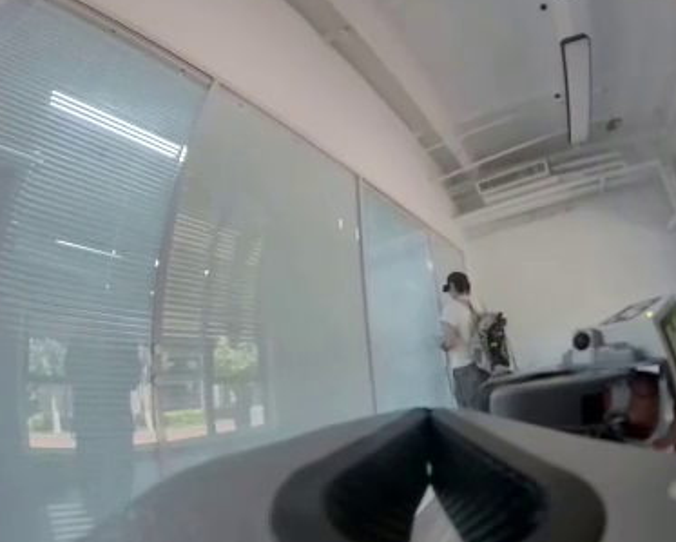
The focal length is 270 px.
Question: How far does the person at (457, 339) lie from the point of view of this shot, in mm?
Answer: ~1711mm

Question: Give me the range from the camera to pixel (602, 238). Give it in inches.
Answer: ~85.7in

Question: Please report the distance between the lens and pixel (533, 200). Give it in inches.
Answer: ~97.7in

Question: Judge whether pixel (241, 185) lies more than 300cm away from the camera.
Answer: No

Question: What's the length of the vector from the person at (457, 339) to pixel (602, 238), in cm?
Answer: ~237.2cm

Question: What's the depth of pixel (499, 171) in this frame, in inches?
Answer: ~112.4in

